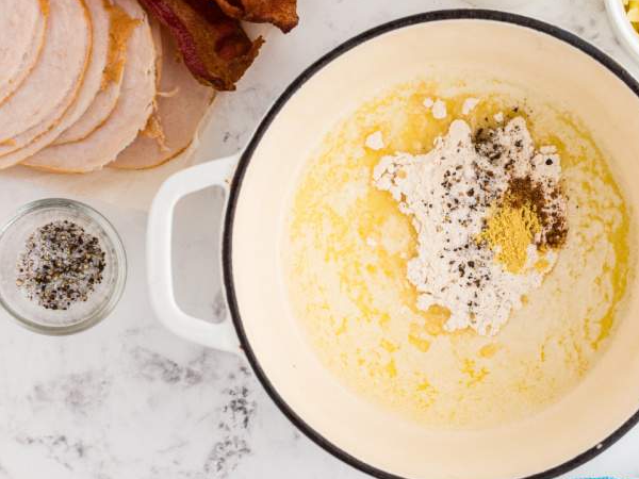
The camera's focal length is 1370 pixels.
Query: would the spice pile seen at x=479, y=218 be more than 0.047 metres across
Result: Yes.
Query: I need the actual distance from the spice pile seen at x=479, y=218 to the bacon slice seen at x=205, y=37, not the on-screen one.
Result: Around 0.176 metres, point to point.
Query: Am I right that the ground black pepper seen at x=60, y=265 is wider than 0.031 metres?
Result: Yes.
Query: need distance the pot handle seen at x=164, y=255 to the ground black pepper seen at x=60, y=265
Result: They're about 0.110 metres apart.
